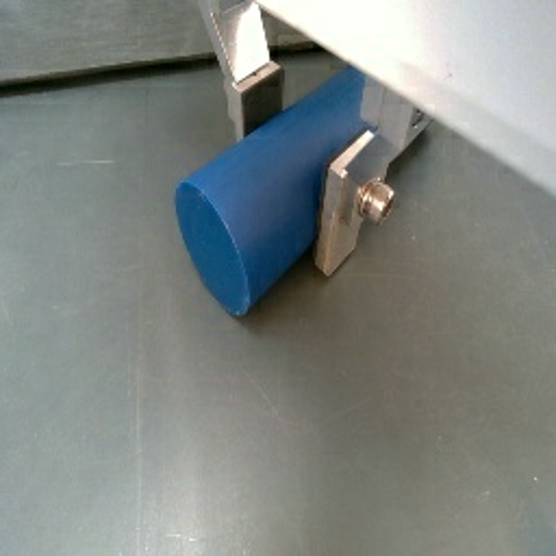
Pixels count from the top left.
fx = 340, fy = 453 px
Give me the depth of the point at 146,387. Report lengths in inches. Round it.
roughly 5 in
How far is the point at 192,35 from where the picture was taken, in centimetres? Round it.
roughly 22 cm
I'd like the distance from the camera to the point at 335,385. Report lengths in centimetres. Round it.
roughly 12 cm
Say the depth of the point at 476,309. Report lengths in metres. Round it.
roughly 0.13 m
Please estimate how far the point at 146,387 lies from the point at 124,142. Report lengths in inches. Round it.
roughly 5 in
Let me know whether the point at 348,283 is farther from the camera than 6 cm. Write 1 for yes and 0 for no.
1
